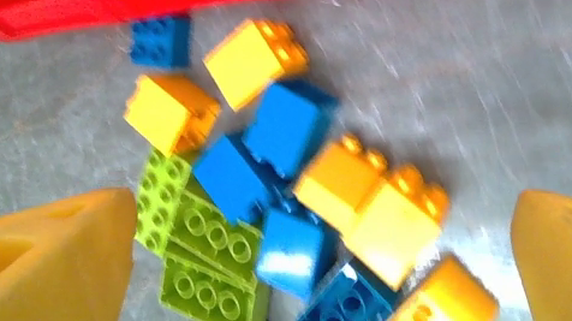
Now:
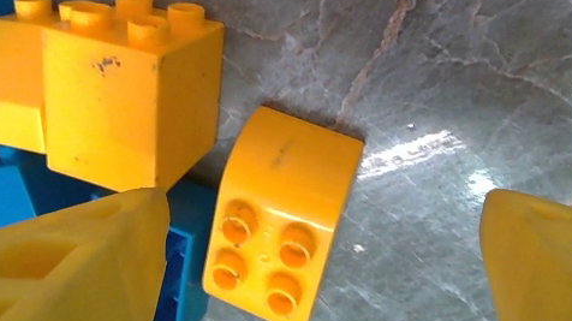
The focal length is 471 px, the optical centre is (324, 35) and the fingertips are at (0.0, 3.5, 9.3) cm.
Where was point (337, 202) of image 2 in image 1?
out of view
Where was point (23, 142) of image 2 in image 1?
[333, 220]
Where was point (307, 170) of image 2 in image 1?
[467, 303]
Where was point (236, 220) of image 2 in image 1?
[417, 313]
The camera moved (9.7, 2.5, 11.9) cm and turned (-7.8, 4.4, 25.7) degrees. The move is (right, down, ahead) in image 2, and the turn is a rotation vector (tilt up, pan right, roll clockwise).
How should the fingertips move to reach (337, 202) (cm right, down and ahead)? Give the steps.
Same point in image 1: out of view, so can't triangulate
Estimated depth ~ 11.6 cm
Right of the camera = (x - centre x) * depth / focal length = (337 - 324) * 11.6 / 471 = 0.3 cm
Down from the camera = (y - centre y) * depth / focal length = (202 - 35) * 11.6 / 471 = 4.1 cm
From the fingertips = (right, down, depth) - fingertips = (0.3, 4.1, 11.6) - (0.0, 3.5, 9.3) = (0.3, 0.6, 2.3) cm
Is that point where the fingertips would close? no
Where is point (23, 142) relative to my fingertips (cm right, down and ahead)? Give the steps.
Same point in image 1: (333, 220)
Lens distortion: small
Without the rotation = (333, 220) rotated by (7.8, -4.4, -25.7) degrees = (360, 138)
Disparity in x = 360 - 23 = 337 px
Pixels from centre = 360 - 324 = 36 px
Depth = (focal length * move right - pixels from centre * move ahead) / disparity = (471 * 9.7 - 36 * 11.9) / 337 = (4568.7 - 428.4) / 337 = 4140.3 / 337 = 12.3 cm
Right of the camera = (x - centre x) * depth / focal length = (23 - 324) * 12.3 / 471 = -7.9 cm
Down from the camera = (y - centre y) * depth / focal length = (142 - 35) * 12.3 / 471 = 2.8 cm
From the fingertips = (right, down, depth) - fingertips = (-7.9, 2.8, 12.3) - (0.0, 3.5, 9.3) = (-7.9, -0.7, 3.0) cm
Is that point where the fingertips would close? no
